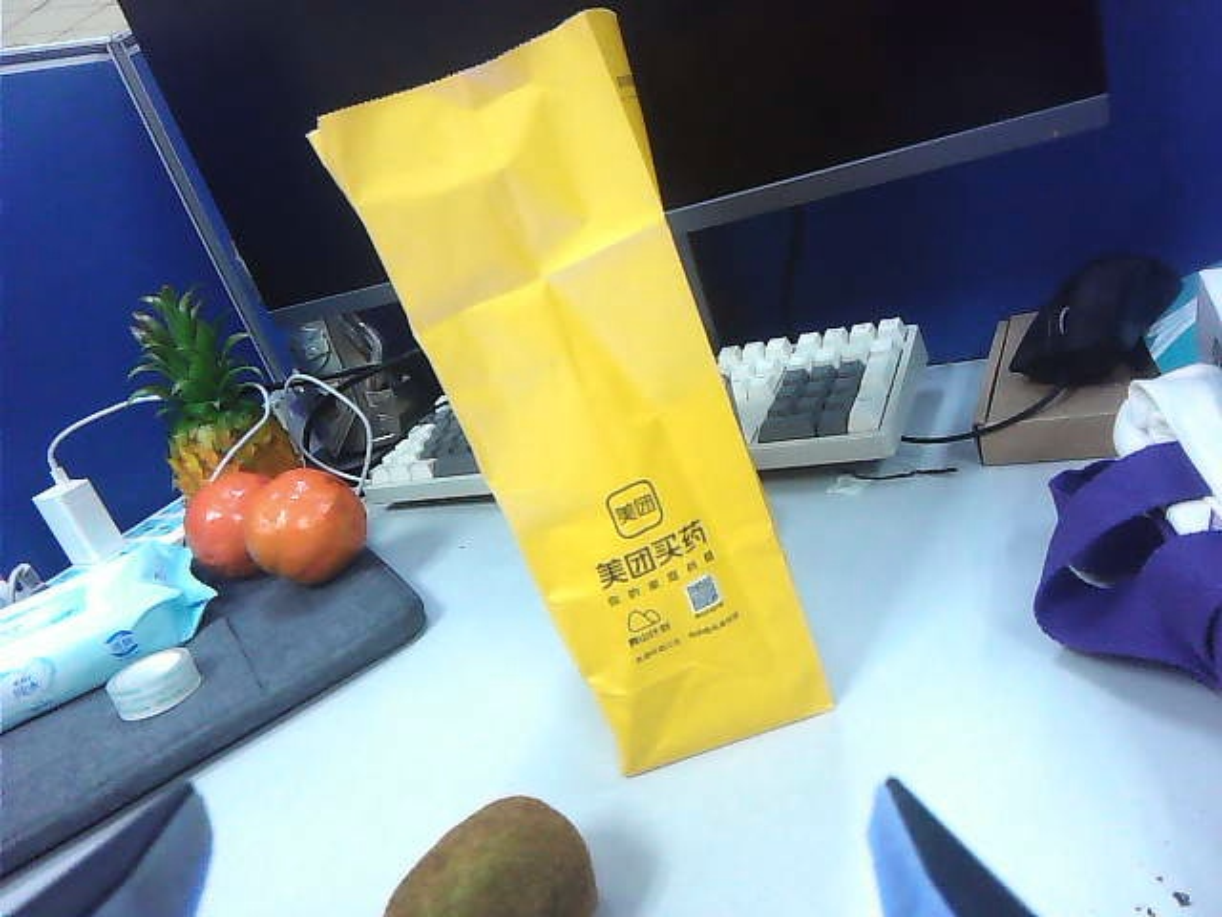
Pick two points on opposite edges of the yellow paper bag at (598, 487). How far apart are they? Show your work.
Real size ≈ 27.4 cm
Endpoints: (460, 72), (687, 754)
Apparent size = √((687 - 460)² + (754 - 72)²) = 719 px
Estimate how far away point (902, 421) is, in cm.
54.5
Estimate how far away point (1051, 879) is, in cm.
27.2
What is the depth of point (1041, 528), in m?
0.439
